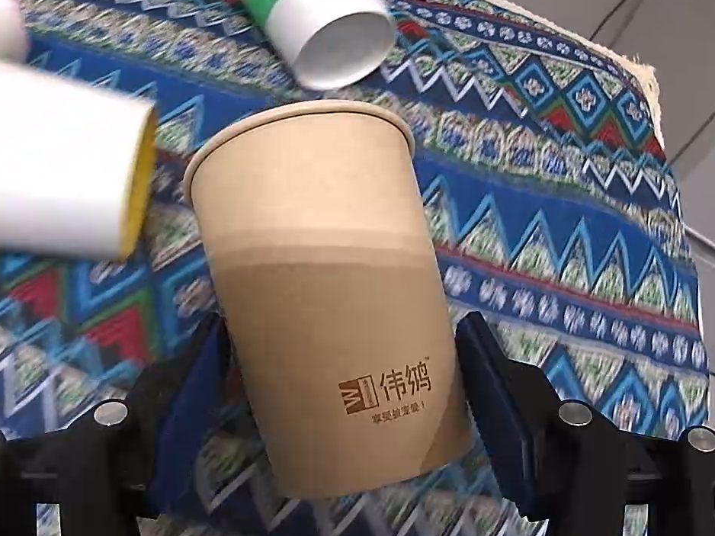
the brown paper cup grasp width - 2.0 in
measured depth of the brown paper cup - 3.8 in
